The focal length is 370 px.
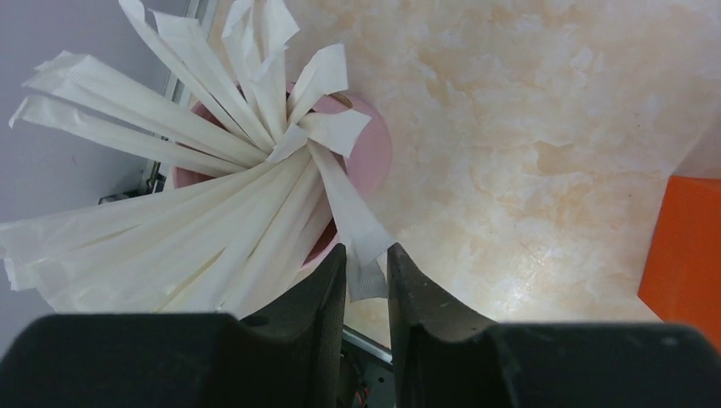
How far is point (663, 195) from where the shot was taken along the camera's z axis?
300 millimetres

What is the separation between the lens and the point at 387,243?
0.146 meters

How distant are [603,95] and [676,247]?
130mm

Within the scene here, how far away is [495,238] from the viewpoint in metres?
0.335

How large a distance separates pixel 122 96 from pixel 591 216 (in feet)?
1.122

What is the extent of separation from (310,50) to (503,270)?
266mm

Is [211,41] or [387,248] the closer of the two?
[387,248]

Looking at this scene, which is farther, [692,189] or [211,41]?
[211,41]

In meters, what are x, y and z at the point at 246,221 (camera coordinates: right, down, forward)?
(-0.062, 0.009, 0.191)

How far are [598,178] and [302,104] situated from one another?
0.273 m

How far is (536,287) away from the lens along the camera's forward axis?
0.339 meters

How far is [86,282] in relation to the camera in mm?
143

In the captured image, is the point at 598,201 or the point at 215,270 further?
the point at 598,201

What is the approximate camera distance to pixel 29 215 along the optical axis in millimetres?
328

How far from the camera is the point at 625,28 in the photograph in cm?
27.5

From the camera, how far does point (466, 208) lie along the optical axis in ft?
1.093

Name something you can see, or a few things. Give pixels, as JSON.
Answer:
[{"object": "wrapped straw", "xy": [348, 204]}]

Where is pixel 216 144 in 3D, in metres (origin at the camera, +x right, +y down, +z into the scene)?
(-0.083, -0.033, 0.203)
